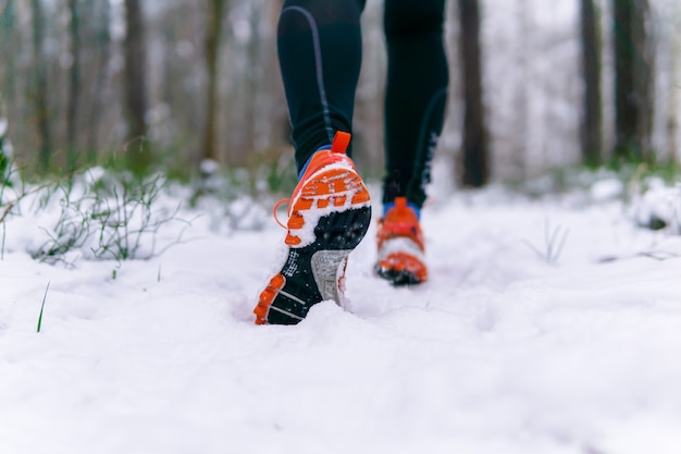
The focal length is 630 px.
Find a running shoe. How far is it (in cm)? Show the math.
Location: (317, 236)
Edges: (286, 323), (349, 134)
Span in pixels = √((349 - 286)² + (323 - 134)²) = 199 px
Real span ≈ 24.8 cm
Distance = focal length · real span / span in pixels = 630 · 24.8 / 199 = 78.5 cm
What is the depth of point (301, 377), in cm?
63.1
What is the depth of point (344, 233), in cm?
78.1
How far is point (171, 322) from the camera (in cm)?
75.5
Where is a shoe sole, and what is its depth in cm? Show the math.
Location: (313, 268)
Edges: (264, 323), (367, 206)
Span in pixels = √((367 - 264)² + (323 - 206)²) = 156 px
Real span ≈ 19.6 cm
Distance = focal length · real span / span in pixels = 630 · 19.6 / 156 = 79.2 cm
